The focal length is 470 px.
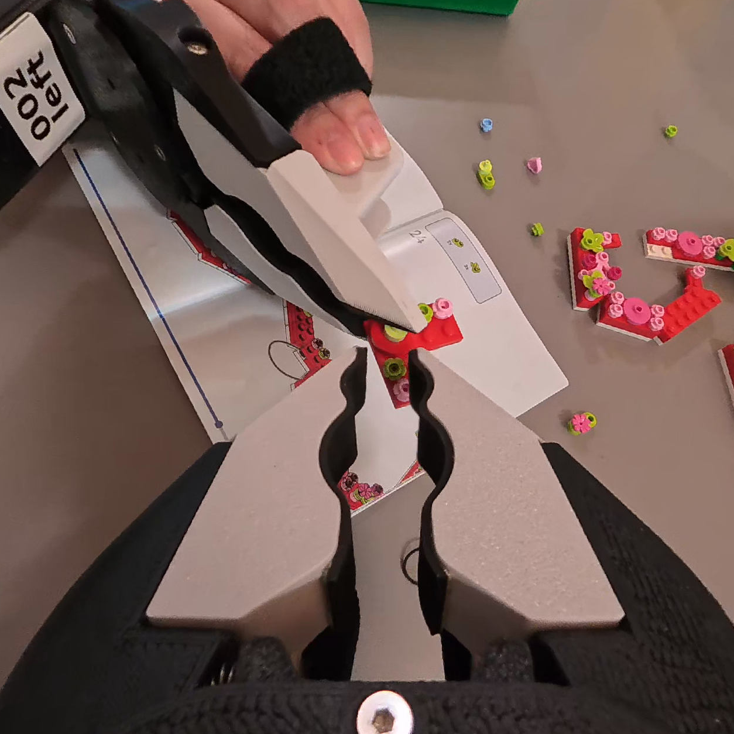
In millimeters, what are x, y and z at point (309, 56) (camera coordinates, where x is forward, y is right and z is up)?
(151, -17, 94)

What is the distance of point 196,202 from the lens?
0.652ft

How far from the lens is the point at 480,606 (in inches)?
2.55

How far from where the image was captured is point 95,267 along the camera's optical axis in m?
0.24

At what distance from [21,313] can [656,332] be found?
1.041 feet

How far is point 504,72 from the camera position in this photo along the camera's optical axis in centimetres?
33.6

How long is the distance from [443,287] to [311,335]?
0.07 metres

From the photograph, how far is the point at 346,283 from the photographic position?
0.486 ft

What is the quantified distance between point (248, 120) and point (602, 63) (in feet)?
1.10

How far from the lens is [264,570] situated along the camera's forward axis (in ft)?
0.23

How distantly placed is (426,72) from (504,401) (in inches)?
9.17

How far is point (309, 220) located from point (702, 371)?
24.0 cm

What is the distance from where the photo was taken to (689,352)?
0.860 ft

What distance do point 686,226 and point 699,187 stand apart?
4.0 cm

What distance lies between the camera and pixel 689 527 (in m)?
0.22

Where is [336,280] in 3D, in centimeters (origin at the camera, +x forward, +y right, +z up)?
(14.8, -0.9, 2.6)

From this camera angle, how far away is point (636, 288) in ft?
0.90

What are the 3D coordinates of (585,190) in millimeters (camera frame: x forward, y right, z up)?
(301, 140, 112)
